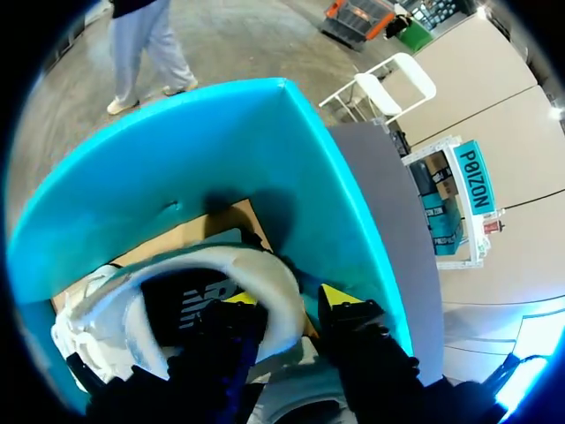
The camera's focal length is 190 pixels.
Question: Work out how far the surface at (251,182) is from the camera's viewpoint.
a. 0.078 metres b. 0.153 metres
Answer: b. 0.153 metres

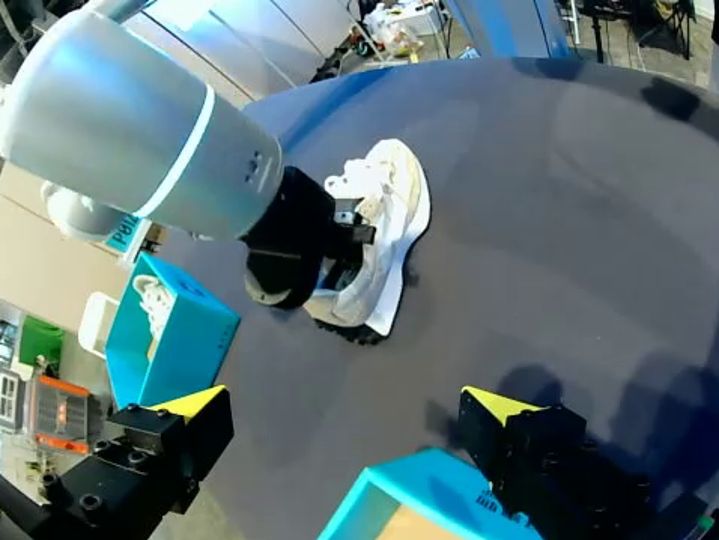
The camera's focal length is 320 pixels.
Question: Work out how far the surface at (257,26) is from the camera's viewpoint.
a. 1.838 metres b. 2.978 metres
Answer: a. 1.838 metres

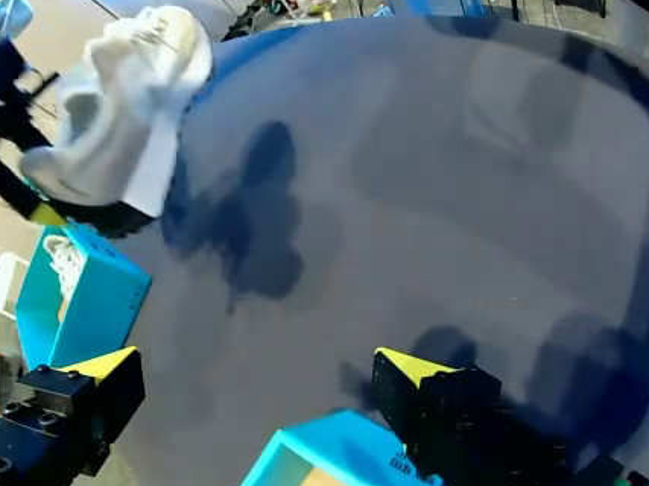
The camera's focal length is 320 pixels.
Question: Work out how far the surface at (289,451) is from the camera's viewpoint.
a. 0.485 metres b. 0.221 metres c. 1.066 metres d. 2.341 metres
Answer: b. 0.221 metres

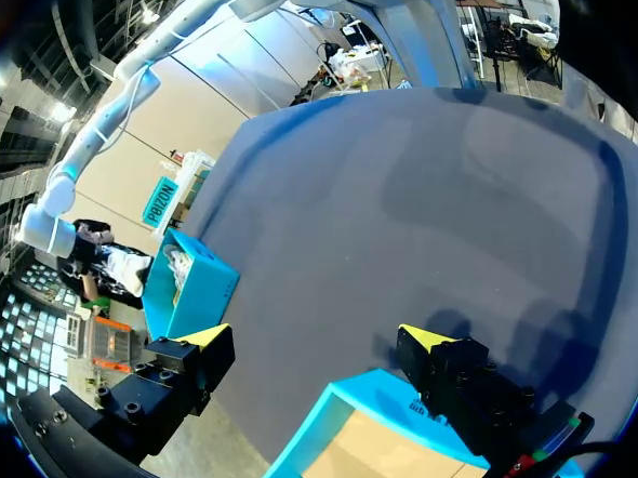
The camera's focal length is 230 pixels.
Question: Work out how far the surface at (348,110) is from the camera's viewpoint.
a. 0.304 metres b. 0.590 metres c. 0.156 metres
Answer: b. 0.590 metres

